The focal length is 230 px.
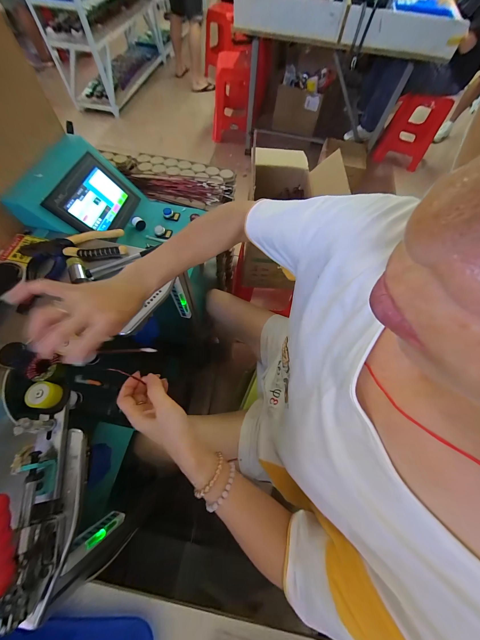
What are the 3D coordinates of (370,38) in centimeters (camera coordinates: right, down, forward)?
(70.4, -151.8, 122.6)

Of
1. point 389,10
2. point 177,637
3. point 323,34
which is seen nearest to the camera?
point 177,637

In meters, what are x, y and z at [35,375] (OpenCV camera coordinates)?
(-0.293, 0.079, 0.327)

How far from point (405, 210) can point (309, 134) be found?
8.339ft

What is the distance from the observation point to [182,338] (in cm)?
101.7

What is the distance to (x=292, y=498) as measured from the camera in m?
0.406

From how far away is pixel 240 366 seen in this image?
1.112 m

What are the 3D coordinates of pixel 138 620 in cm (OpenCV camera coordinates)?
(-14.4, 42.9, 32.4)

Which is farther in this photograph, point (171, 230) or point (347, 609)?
point (171, 230)

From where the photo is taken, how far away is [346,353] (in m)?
0.222

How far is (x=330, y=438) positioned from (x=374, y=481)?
53 mm

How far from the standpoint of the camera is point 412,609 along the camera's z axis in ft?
0.488

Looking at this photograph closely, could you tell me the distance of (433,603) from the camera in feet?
0.452

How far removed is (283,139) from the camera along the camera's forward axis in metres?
2.020

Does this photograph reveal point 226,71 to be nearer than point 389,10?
No

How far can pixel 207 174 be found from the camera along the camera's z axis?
78.2 cm

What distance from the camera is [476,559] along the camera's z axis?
5.03 inches

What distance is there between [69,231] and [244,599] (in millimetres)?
1066

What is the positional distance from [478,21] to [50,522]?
279.2cm

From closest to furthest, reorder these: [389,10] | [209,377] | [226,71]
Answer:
1. [209,377]
2. [389,10]
3. [226,71]

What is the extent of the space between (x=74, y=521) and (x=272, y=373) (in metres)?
0.438

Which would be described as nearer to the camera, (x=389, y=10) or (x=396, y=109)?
(x=389, y=10)

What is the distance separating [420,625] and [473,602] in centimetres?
4.3
